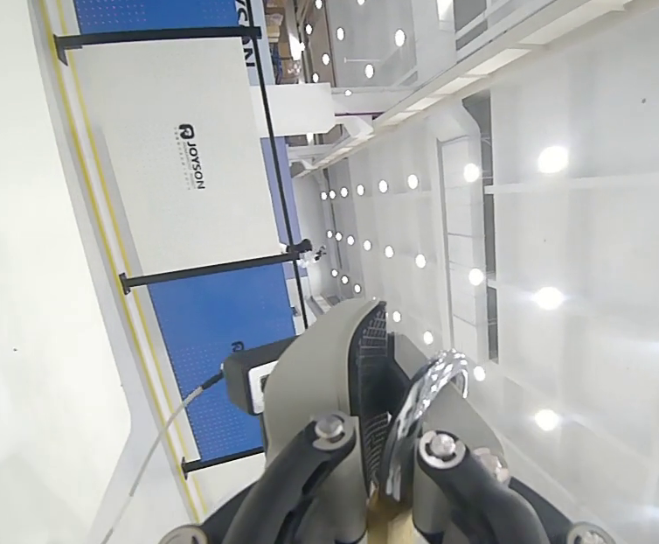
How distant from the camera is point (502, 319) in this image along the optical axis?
208.31 inches

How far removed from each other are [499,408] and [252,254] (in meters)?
4.663

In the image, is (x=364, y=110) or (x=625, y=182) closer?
(x=625, y=182)

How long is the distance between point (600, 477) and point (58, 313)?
5317 millimetres

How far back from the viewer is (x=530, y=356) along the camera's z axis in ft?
15.926

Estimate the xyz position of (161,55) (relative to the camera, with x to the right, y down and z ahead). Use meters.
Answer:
(-0.800, -1.029, 2.294)

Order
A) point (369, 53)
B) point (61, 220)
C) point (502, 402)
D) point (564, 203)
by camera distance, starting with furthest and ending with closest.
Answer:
1. point (369, 53)
2. point (502, 402)
3. point (564, 203)
4. point (61, 220)

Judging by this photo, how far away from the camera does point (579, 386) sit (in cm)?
417.1

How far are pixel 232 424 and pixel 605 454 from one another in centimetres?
390.6

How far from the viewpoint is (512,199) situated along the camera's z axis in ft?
15.706

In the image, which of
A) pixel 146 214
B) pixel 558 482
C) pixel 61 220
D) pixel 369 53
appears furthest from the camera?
pixel 369 53

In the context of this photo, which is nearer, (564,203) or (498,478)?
(498,478)

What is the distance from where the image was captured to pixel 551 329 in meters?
4.439

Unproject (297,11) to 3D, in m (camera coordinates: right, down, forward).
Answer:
(-0.533, -4.572, 8.238)

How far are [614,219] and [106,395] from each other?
418.5 cm

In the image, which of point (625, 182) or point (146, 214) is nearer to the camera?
point (146, 214)

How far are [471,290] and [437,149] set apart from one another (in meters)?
2.051

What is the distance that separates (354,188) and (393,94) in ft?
8.016

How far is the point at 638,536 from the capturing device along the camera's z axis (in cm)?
353.2

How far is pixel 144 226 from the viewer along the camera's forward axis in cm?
238.2

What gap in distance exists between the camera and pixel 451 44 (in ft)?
16.698

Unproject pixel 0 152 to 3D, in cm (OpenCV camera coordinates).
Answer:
(-29.8, -10.7, 43.3)

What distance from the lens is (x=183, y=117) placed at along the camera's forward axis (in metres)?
2.345
